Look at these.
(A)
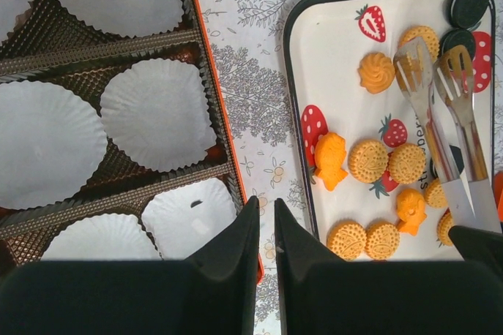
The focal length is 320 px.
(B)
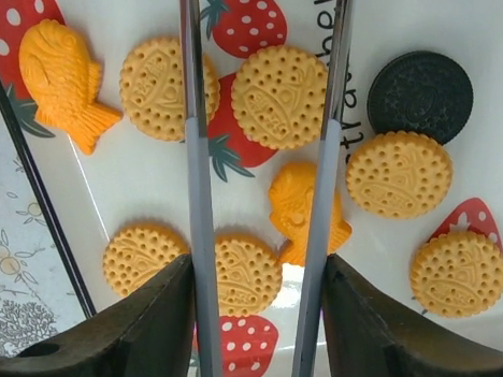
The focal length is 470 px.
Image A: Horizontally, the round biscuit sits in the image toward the right.
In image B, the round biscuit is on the left.
